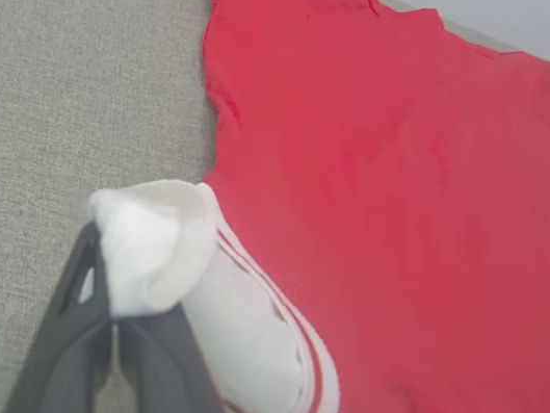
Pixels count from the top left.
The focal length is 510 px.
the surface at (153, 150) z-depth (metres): 0.240
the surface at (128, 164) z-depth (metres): 0.228
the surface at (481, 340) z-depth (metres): 0.285
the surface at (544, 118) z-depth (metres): 0.460
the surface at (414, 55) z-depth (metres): 0.416
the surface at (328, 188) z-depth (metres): 0.287
